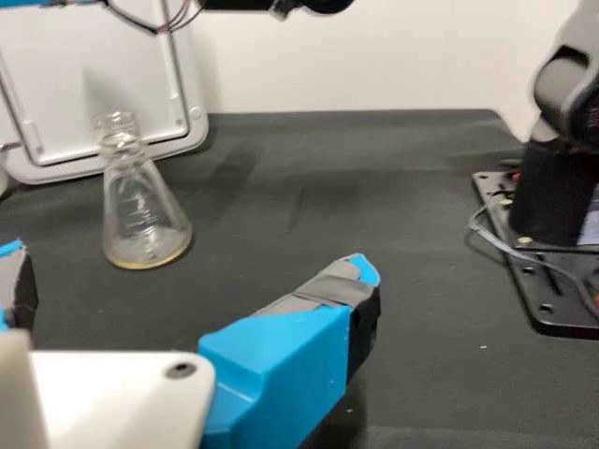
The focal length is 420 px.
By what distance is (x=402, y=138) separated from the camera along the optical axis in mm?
643

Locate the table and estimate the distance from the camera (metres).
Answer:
[374, 187], 0.505 metres

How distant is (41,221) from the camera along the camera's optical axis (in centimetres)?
47.5

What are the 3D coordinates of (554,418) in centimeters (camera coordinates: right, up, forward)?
(14.5, -10.8, 23.9)

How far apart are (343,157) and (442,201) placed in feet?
0.567

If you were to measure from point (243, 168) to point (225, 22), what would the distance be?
312mm

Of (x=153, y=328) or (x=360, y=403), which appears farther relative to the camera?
(x=153, y=328)

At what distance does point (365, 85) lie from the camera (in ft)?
2.459

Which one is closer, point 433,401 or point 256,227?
point 433,401

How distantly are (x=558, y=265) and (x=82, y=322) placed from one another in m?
0.375

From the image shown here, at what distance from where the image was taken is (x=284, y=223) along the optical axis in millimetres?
443

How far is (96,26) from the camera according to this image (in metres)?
0.516

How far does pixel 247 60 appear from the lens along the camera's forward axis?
0.753 m

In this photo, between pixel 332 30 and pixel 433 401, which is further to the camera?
pixel 332 30

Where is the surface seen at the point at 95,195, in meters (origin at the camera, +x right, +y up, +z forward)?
(-0.250, 0.037, 0.525)

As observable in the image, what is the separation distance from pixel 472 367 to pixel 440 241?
0.149 meters

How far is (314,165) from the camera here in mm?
573

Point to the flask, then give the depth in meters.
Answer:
(139,201), 0.363 meters

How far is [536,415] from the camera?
241 mm
